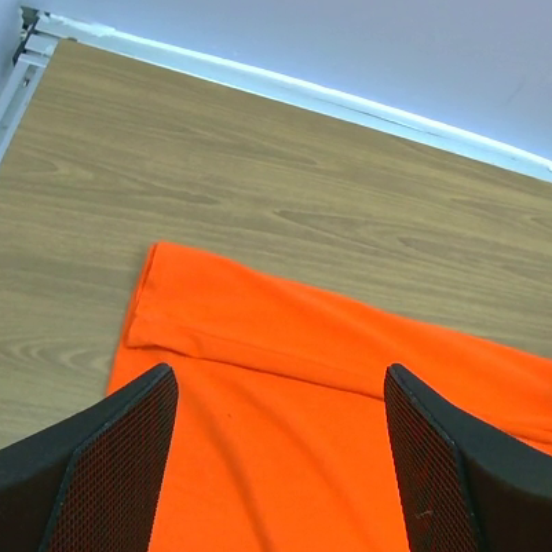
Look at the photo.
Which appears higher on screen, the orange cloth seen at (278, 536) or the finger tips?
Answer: the finger tips
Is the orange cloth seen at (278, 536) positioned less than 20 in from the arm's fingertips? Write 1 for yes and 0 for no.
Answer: 1
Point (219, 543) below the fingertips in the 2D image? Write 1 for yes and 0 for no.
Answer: 1
